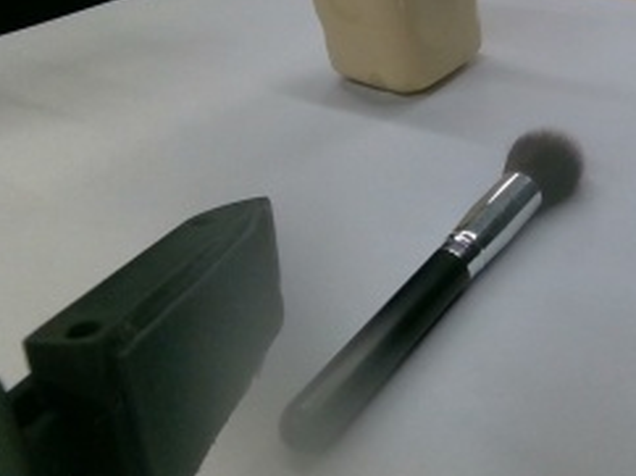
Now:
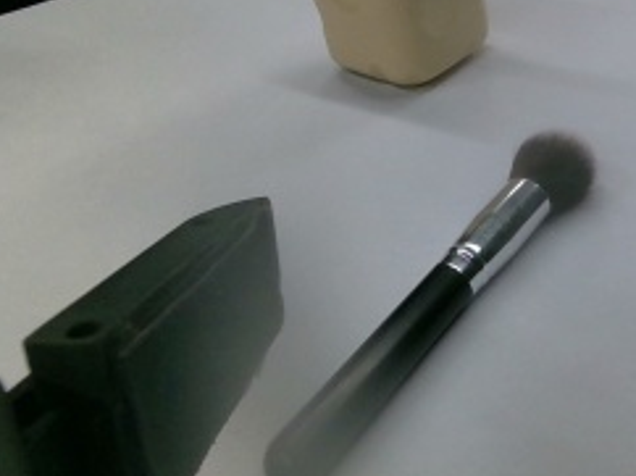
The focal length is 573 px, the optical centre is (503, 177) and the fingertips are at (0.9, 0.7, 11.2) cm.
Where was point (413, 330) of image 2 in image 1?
[415, 309]
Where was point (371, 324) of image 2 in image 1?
[374, 306]
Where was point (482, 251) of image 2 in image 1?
[478, 238]
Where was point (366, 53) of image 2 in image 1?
[366, 63]
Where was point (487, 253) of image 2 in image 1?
[483, 240]
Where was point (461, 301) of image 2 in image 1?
[459, 284]
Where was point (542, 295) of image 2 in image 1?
[536, 279]
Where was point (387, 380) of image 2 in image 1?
[390, 354]
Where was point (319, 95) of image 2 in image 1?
[321, 103]
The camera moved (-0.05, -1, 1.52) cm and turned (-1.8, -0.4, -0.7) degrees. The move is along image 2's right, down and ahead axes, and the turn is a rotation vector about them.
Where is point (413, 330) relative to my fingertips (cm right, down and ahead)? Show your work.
Match in image 1: (415, 309)
Lens distortion: small
Corrected for the turn = (415, 309) rotated by (1.8, 0.4, 0.7) degrees = (418, 289)
Parallax in y = 289 - 330 = -41 px
Pixels from centre = 289 - 177 = 112 px
Depth = (focal length * move down - pixels from centre * move ahead) / parallax = (573 * (-1) - 112 * 1.52) / (-41) = (-573 - 170.24) / (-41) = -743.24 / (-41) = 18.1 cm
Right of the camera = (x - centre x) * depth / focal length = (413 - 503) * 18.1 / 573 = -2.8 cm
Down from the camera = (y - centre y) * depth / focal length = (330 - 177) * 18.1 / 573 = 4.8 cm
From the fingertips = (right, down, depth) - fingertips = (-2.8, 4.8, 18.1) - (0.9, 0.7, 11.2) = (-3.7, 4.1, 6.9) cm
If I closed now, would that point be between the fingertips? no
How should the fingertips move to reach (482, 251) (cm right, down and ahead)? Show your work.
Match in image 1: (478, 238)
Lens distortion: small
Corrected for the turn = (478, 238) rotated by (1.8, 0.4, 0.7) degrees = (481, 220)
Parallax in y = 220 - 251 = -31 px
Pixels from centre = 220 - 177 = 43 px
Depth = (focal length * move down - pixels from centre * move ahead) / parallax = (573 * (-1) - 43 * 1.52) / (-31) = (-573 - 65.36) / (-31) = -638.36 / (-31) = 20.6 cm
Right of the camera = (x - centre x) * depth / focal length = (482 - 503) * 20.6 / 573 = -0.8 cm
Down from the camera = (y - centre y) * depth / focal length = (251 - 177) * 20.6 / 573 = 2.7 cm
From the fingertips = (right, down, depth) - fingertips = (-0.8, 2.7, 20.6) - (0.9, 0.7, 11.2) = (-1.7, 2.0, 9.4) cm
If I closed now, would that point be between the fingertips? no
